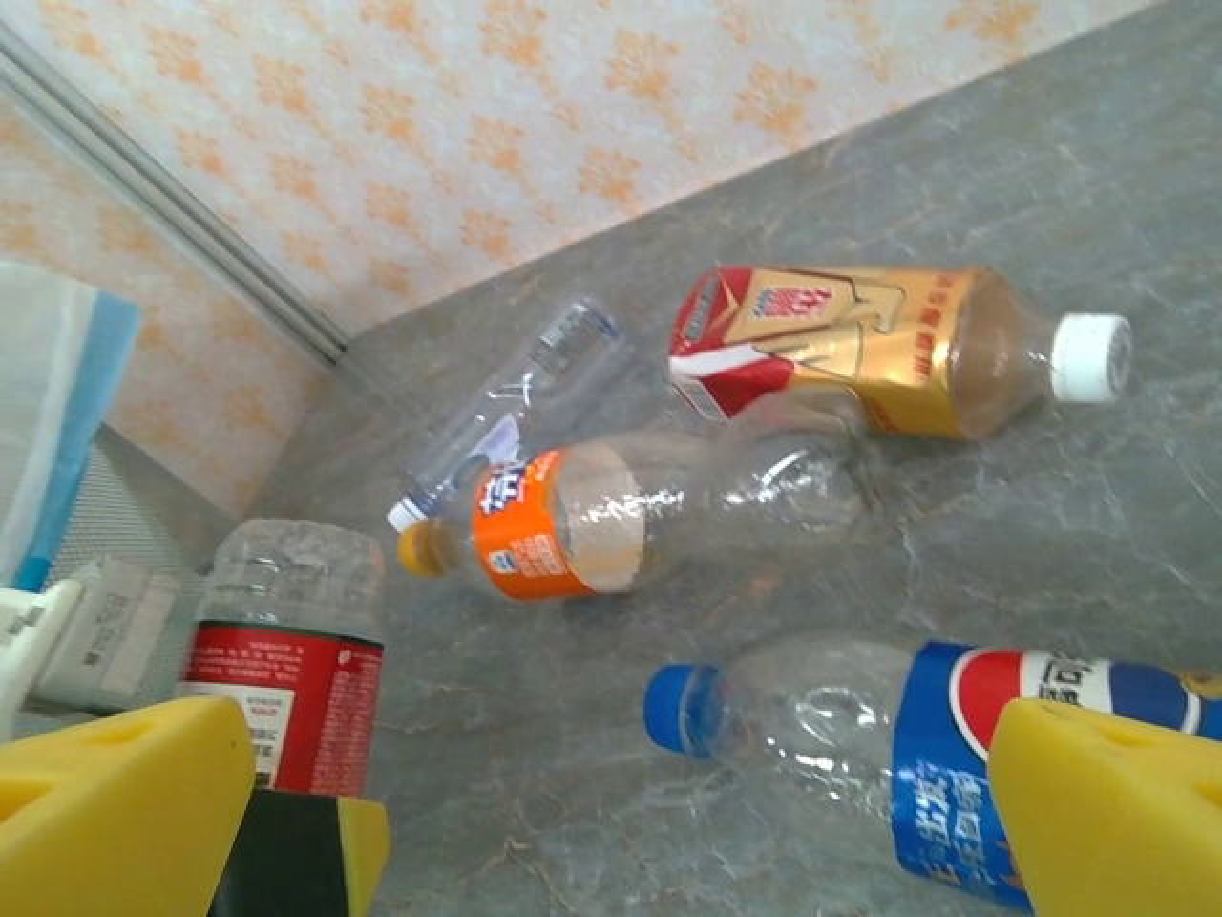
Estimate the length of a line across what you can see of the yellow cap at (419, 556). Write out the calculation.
Actual size: about 2.9 cm
Edge pixels: (416, 523), (421, 576)
Size in the image = sqrt((421 - 416)^2 + (576 - 523)^2) = 53 px
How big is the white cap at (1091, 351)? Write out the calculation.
Actual size: about 2.9 cm
Edge pixels: (1091, 314), (1091, 402)
Size in the image = 402 - 314 = 88 px
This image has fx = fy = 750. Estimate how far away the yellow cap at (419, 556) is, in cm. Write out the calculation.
Depth = focal length * actual size / size in the image = 750 * 2.9 / 53 = 41.0 cm
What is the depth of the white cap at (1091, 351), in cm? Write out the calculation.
Depth = focal length * actual size / size in the image = 750 * 2.9 / 88 = 24.7 cm
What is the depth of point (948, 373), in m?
0.26
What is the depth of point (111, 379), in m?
0.45
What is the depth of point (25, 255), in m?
0.65
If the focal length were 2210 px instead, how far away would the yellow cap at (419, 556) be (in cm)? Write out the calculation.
Depth = focal length * actual size / size in the image = 2210 * 2.9 / 53 = 120.9 cm
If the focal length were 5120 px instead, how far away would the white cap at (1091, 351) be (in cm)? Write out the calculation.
Depth = focal length * actual size / size in the image = 5120 * 2.9 / 88 = 168.7 cm
